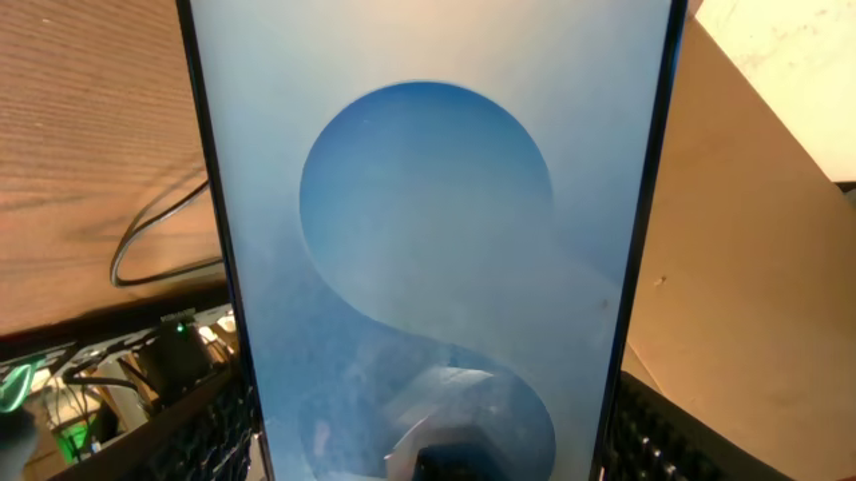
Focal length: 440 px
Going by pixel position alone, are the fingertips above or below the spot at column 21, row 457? above
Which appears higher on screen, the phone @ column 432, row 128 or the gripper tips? the phone @ column 432, row 128
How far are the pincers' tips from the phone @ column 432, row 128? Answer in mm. 57
